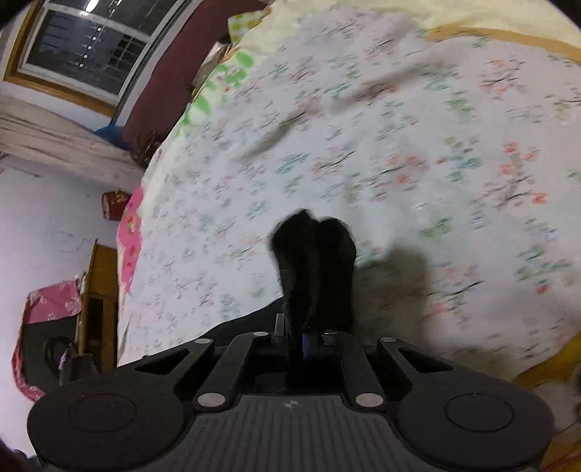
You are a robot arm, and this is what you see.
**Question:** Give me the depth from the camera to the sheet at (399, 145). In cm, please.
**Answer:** 22.3

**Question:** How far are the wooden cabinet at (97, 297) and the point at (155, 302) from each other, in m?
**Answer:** 0.915

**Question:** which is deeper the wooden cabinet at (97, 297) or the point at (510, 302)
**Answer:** wooden cabinet at (97, 297)

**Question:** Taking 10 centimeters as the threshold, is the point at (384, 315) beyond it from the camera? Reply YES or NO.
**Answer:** YES.

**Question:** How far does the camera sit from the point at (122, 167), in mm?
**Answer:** 1811

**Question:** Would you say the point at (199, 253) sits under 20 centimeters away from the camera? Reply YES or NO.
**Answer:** NO.

